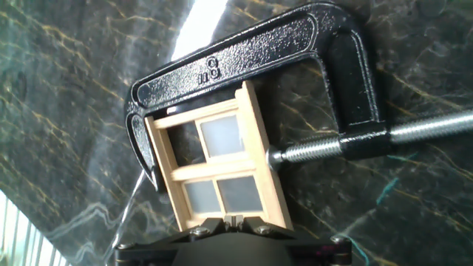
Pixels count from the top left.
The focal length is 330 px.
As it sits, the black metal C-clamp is 23 millimeters tall.
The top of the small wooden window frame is 18 millimeters above the work surface.
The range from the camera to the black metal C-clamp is 265 millimeters.
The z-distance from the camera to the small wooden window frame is 329 millimeters.
